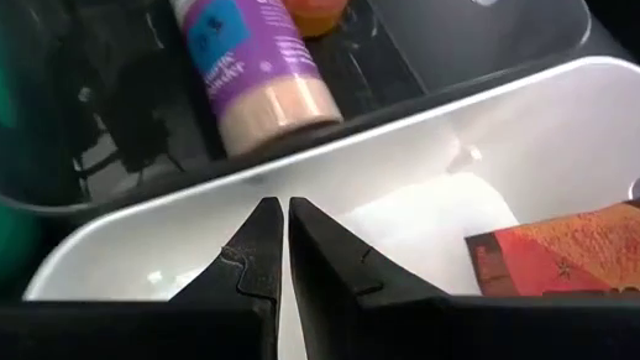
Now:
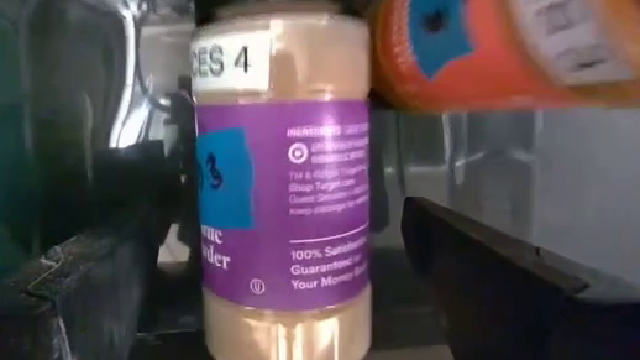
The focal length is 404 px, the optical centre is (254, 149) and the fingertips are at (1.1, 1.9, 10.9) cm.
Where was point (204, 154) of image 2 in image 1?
[204, 21]
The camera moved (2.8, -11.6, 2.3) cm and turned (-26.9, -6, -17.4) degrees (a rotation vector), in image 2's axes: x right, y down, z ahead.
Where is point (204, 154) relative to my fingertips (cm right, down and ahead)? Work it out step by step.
In image 1: (204, 21)
Lens distortion: small
Corrected for the turn = (204, 21) rotated by (26.9, 6, 17.4) degrees = (327, -250)
Parallax in y = -250 − 154 = -404 px
Pixels from centre = -250 − 149 = -399 px
Depth = (focal length × move down − pixels from centre × move ahead) / parallax = (404 × (-11.6) − (-399) × 2.3) / (-404) = (-4686.4 − (-917.7)) / (-404) = -3768.7 / (-404) = 9.3 cm
Right of the camera = (x − centre x) × depth / focal length = (204 − 254) × 9.3 / 404 = -1.2 cm
Down from the camera = (y − centre y) × depth / focal length = (154 − 149) × 9.3 / 404 = 0.1 cm
Offset = (right, down, depth) − fingertips = (-1.2, 0.1, 9.3) − (1.1, 1.9, 10.9) = (-2.3, -1.8, -1.6) cm
If I closed now, would that point be between the fingertips? no
